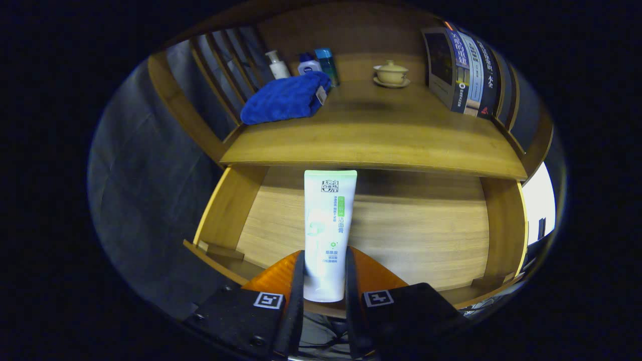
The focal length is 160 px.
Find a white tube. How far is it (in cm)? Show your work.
Pixel: (331, 184)
Endpoints: (305, 236), (347, 236)
Size in pixels = 347 - 305 = 42 px
Actual size ≈ 3.3 cm
Distance = focal length * actual size / size in pixels = 160 * 3.3 / 42 = 12.6 cm
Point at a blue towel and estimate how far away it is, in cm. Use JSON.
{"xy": [284, 101], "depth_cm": 26.3}
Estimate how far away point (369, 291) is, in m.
0.071
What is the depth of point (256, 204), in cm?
37.1
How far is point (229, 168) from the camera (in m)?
0.292
